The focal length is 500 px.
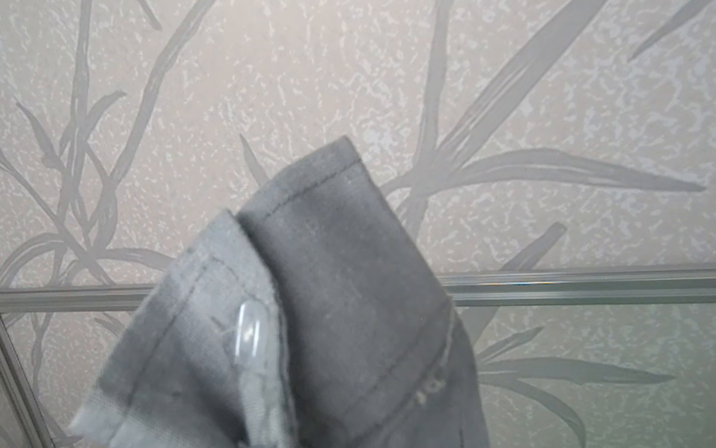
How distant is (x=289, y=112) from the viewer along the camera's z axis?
0.63 metres

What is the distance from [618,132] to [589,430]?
374 mm

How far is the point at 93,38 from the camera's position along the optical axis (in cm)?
63.8

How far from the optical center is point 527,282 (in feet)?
2.09

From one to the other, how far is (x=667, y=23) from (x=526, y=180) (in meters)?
0.18

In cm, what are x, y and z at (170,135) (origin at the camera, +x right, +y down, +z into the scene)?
(-26.2, -11.4, 67.0)

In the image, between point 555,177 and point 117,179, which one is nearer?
point 555,177

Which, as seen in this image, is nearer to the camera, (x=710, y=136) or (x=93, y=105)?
(x=710, y=136)

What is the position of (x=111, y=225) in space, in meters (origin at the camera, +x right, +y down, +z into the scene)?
(-0.386, 0.002, 0.736)

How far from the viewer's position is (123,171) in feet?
2.30

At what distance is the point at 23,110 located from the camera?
0.69 m

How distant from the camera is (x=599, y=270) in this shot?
2.066ft

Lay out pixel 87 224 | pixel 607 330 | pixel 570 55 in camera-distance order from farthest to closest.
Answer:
pixel 87 224
pixel 607 330
pixel 570 55

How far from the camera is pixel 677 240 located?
0.62m

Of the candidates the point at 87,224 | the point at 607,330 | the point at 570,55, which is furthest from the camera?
the point at 87,224

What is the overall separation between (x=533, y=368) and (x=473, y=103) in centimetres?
34.0

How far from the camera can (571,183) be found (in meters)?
0.62

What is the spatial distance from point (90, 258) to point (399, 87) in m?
0.54

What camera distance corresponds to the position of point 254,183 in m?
0.68

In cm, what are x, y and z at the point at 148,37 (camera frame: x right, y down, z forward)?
(-27.3, -22.4, 62.7)

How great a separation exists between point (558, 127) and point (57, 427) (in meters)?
1.00

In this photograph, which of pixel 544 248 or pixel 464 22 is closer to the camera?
pixel 464 22

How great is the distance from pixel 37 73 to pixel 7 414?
2.035 ft
